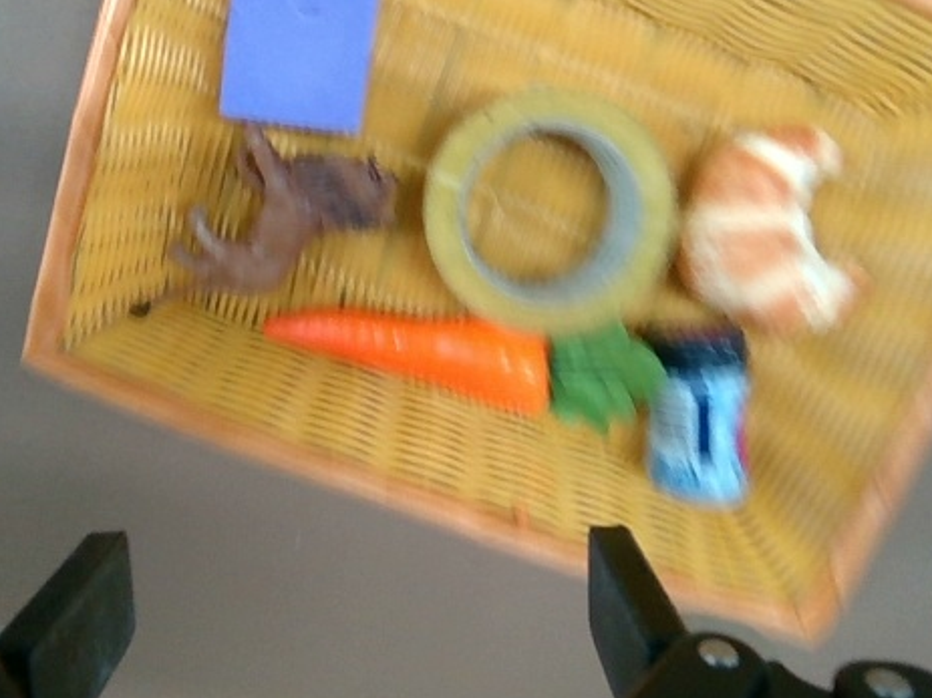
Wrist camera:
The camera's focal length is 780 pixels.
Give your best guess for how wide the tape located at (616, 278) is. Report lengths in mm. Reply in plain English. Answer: That'd be about 113 millimeters.
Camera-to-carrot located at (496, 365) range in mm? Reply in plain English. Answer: I'd say 367 millimeters.
